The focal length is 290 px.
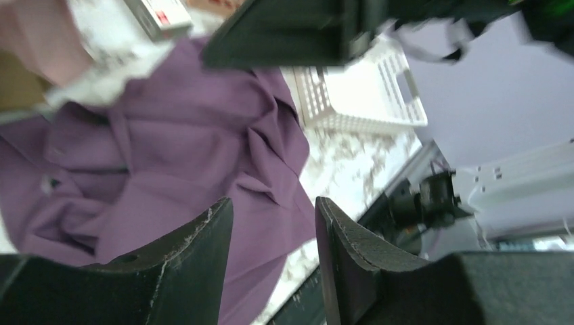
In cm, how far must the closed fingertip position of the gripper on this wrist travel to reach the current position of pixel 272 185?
16.5

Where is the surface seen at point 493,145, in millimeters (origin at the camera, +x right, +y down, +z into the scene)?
(494, -48, 703)

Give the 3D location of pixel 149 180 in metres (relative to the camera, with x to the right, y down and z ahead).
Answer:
(-0.124, 0.013, 0.259)

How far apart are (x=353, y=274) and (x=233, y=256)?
0.688 feet

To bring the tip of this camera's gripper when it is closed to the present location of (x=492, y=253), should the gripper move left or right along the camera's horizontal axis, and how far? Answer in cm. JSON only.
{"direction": "right", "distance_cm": 3.1}

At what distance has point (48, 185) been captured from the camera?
0.836 ft

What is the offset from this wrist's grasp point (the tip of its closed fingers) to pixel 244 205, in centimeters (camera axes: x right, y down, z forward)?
(-3.7, 2.0, 13.7)

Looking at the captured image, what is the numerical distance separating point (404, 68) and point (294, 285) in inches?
21.19

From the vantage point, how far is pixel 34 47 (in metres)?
0.17

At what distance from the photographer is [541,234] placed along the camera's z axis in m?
0.69

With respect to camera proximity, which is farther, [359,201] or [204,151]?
[359,201]

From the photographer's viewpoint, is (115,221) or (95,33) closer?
(115,221)

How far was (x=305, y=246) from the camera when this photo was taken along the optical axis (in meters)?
0.44

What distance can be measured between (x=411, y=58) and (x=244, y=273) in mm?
688

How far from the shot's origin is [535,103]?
2.031ft

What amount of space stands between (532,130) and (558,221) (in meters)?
0.23

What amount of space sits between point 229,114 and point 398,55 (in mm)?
509

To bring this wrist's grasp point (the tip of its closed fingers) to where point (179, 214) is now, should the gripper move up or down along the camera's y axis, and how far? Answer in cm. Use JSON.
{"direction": "down", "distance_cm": 2.4}

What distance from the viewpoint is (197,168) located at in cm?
29.8

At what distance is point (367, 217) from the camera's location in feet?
1.78

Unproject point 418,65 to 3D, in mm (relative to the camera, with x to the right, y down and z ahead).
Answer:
(323, -252, 731)

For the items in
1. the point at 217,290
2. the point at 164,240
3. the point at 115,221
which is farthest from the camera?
the point at 115,221

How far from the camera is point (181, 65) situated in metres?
0.34

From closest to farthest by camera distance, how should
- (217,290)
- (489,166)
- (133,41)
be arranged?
(217,290)
(133,41)
(489,166)

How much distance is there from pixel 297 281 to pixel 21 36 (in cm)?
37.9

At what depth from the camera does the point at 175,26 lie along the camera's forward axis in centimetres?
38.9

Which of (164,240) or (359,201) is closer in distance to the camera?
(164,240)
